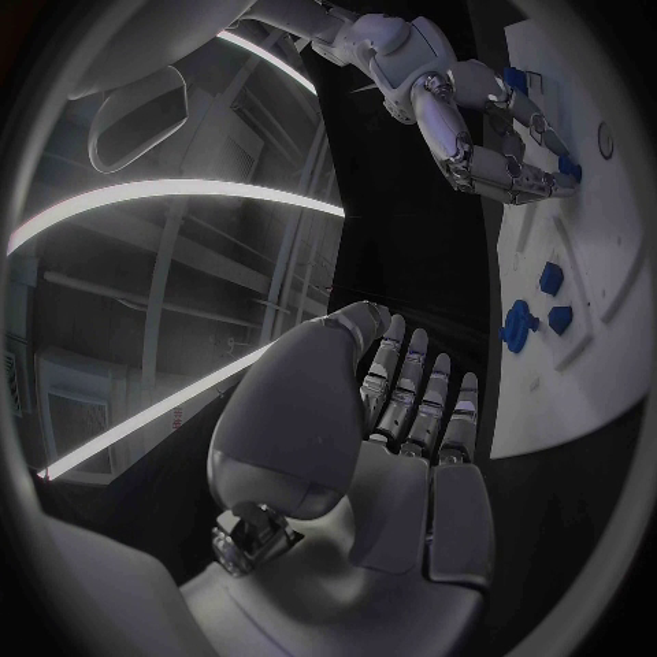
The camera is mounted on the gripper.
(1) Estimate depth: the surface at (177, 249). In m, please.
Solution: around 1.44 meters
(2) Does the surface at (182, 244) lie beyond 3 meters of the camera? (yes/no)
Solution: no
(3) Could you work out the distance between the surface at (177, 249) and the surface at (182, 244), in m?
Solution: around 0.08 meters
